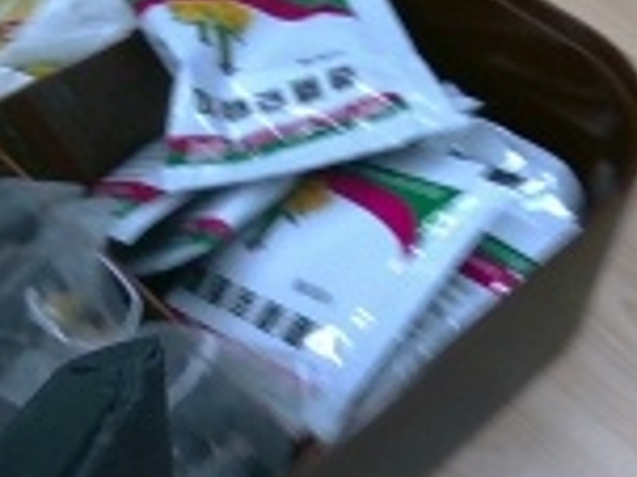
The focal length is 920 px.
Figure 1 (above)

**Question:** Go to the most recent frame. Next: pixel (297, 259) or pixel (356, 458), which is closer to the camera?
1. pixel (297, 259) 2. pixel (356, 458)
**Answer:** 2

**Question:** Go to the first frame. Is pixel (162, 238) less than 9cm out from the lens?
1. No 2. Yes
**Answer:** 1

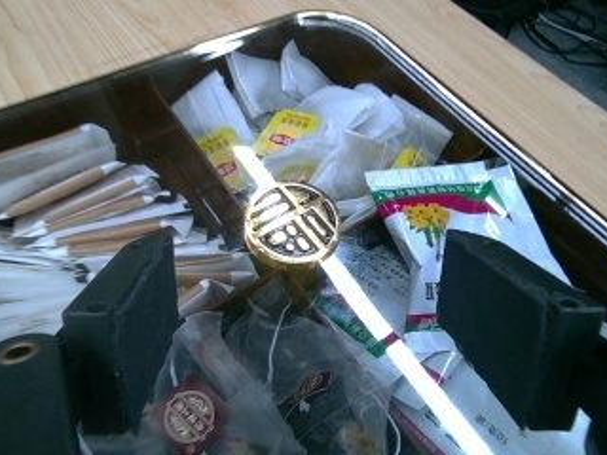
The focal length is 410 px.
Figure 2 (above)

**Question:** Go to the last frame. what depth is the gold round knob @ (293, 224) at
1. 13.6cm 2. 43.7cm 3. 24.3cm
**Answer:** 1

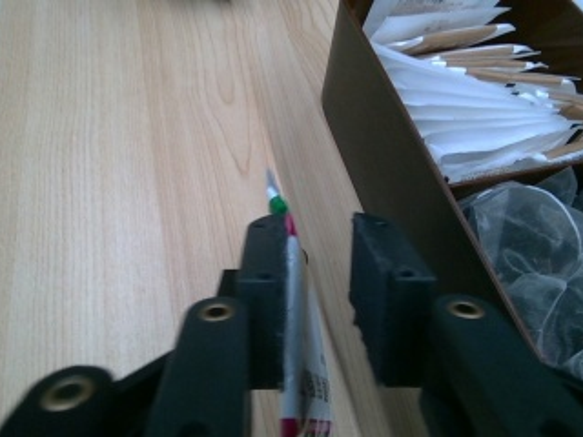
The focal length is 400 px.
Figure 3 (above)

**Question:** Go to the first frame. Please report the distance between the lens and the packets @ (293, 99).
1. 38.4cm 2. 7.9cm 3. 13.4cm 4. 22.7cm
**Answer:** 4

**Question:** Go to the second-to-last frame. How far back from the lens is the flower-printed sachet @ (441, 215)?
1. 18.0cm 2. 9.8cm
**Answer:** 1

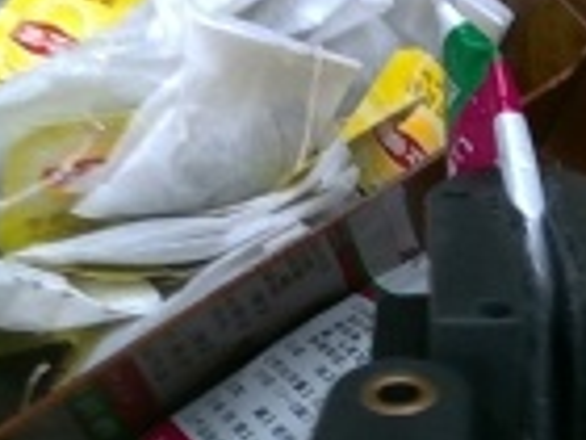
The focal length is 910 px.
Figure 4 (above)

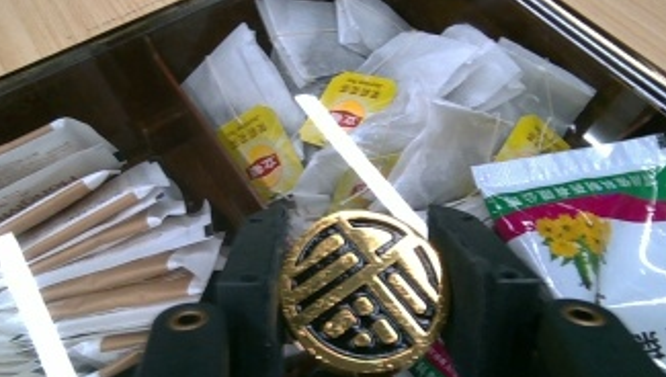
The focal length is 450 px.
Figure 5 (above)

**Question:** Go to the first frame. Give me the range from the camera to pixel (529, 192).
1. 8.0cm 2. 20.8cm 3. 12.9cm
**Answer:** 2

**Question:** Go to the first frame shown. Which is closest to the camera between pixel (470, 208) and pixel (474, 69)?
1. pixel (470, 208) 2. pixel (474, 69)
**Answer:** 1

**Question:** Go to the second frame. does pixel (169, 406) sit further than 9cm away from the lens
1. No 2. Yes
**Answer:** 2

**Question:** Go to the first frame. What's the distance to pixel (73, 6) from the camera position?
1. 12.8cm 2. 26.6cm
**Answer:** 2

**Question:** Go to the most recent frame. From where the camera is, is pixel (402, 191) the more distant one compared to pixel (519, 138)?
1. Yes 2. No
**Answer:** 2

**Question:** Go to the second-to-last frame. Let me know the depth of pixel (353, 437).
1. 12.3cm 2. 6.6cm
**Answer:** 2

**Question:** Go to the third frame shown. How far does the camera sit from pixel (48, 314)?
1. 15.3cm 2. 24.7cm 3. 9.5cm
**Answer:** 1

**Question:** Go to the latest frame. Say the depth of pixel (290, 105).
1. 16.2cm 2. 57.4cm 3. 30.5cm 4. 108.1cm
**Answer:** 1

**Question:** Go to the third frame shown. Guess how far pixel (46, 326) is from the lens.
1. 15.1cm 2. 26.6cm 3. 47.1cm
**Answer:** 1

